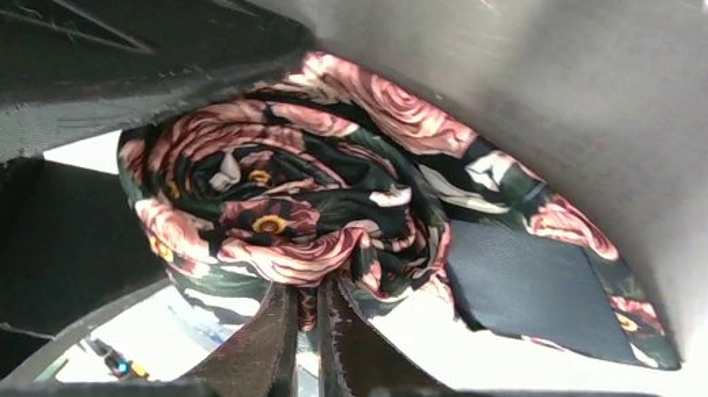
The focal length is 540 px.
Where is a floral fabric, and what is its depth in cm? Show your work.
Position in the image: (313, 176)
Endpoints: (120, 171), (589, 221)
Size in pixels = sqrt((589 - 120)^2 + (221 - 171)^2) = 472 px
Physical size ≈ 10.6 cm
Depth = focal length * physical size / size in pixels = 540 * 10.6 / 472 = 12.1 cm
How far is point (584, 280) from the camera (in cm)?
12.6
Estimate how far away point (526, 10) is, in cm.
9.3
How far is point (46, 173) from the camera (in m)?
0.184
